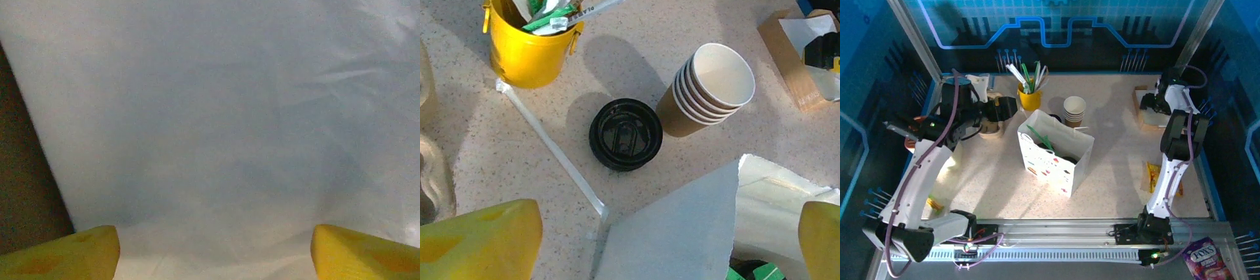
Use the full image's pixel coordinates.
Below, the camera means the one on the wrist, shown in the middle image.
Measured against the claw, the loose white-wrapped straw at <557, 150> lies left.
Seen from the camera, the loose white-wrapped straw at <557, 150> lies at a depth of 40.8 centimetres.
